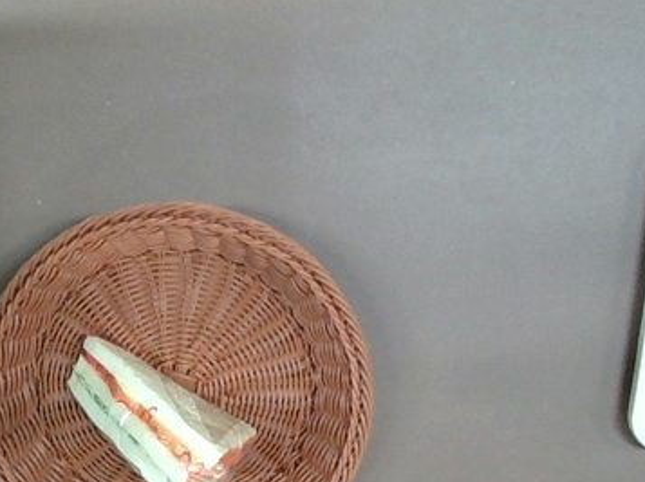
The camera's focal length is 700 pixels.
<question>If the camera panned right, would the sandwich's distance from the centre of the view grow?
A) yes B) no</question>
<answer>A</answer>
<question>Say someone nudges the round reddish-brown wicker basket @ column 56, row 477 straight toward the middle of the picture. Would it slide left or right?
A) left B) right</question>
<answer>B</answer>
<question>Holding which one near the lens would let the robot see less of the scene, the sandwich or the round reddish-brown wicker basket @ column 56, row 477?
A) the round reddish-brown wicker basket B) the sandwich</question>
<answer>A</answer>
